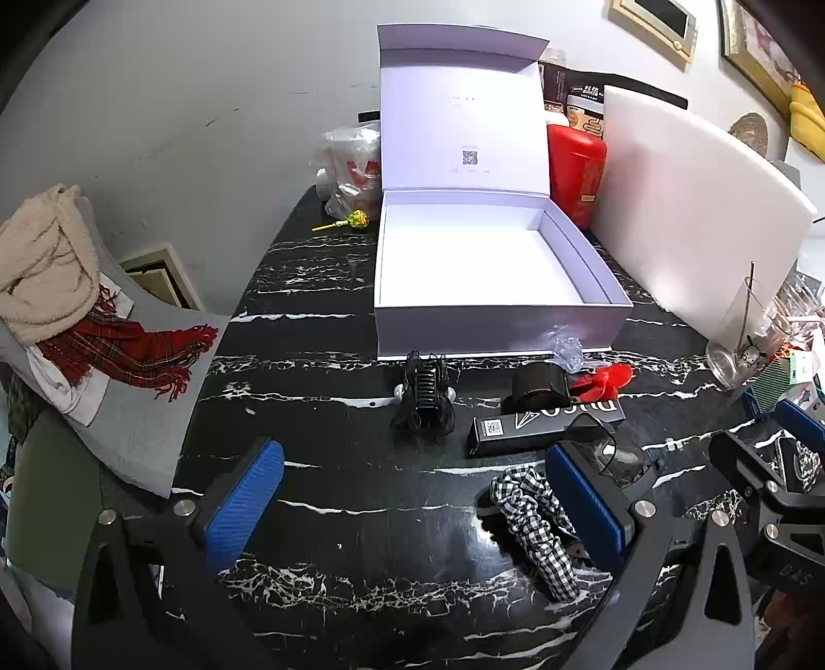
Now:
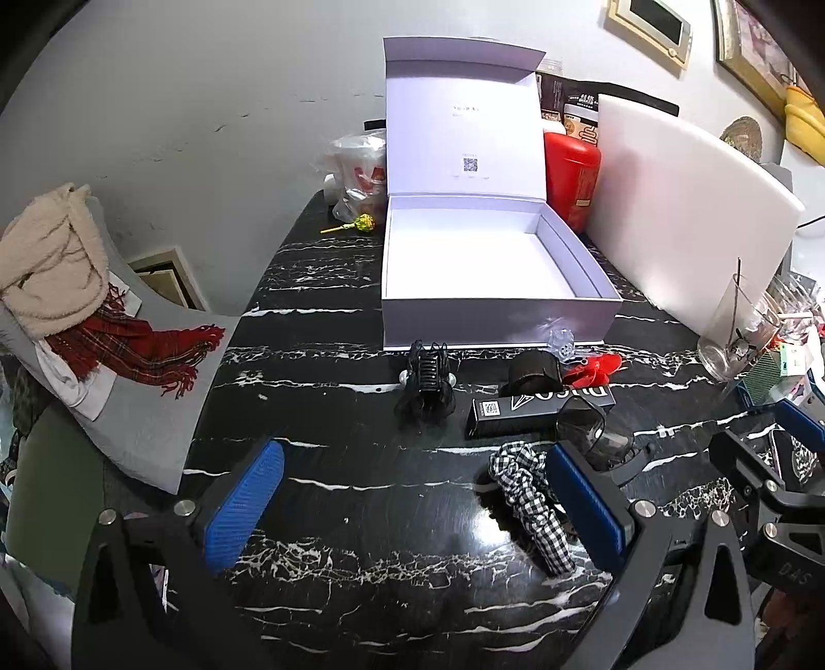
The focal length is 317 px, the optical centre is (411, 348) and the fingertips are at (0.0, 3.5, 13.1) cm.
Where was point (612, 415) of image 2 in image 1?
[620, 429]
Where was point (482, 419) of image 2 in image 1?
[484, 439]
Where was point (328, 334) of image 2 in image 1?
[319, 342]
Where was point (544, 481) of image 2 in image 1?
[549, 508]
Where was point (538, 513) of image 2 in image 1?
[542, 542]
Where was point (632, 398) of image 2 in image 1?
[640, 408]
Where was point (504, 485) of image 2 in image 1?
[507, 513]
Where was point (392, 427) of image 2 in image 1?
[387, 444]
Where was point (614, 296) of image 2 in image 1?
[624, 301]
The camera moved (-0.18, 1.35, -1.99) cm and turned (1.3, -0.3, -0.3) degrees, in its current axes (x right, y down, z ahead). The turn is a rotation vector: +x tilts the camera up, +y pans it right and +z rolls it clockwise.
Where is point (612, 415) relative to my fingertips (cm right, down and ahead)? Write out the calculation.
In image 1: (620, 429)
Lens distortion: too large to triangulate
Depth ≈ 23.1 cm
Right of the camera ≈ 17.5 cm
Down from the camera ≈ 5.8 cm
From the fingertips = (right, down, depth) - fingertips = (17.5, 5.8, 23.1) - (0.0, 3.5, 13.1) = (17.5, 2.3, 10.0) cm
Is that point where the fingertips would close? no
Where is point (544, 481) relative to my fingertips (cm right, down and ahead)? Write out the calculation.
In image 1: (549, 508)
Lens distortion: too large to triangulate
Depth ≈ 16.7 cm
Right of the camera ≈ 8.0 cm
Down from the camera ≈ 8.0 cm
From the fingertips = (right, down, depth) - fingertips = (8.0, 8.0, 16.7) - (0.0, 3.5, 13.1) = (8.0, 4.5, 3.6) cm
Is that point where the fingertips would close? no
